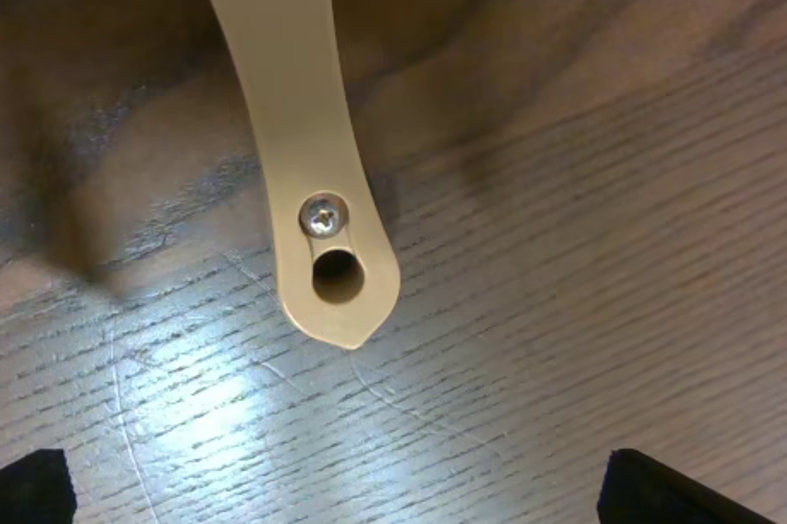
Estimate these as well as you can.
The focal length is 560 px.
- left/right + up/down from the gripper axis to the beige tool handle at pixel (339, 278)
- It's 0.1 inches right and 1.0 inches up in the gripper's frame.
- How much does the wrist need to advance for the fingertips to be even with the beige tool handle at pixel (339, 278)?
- 1.3 inches ahead.
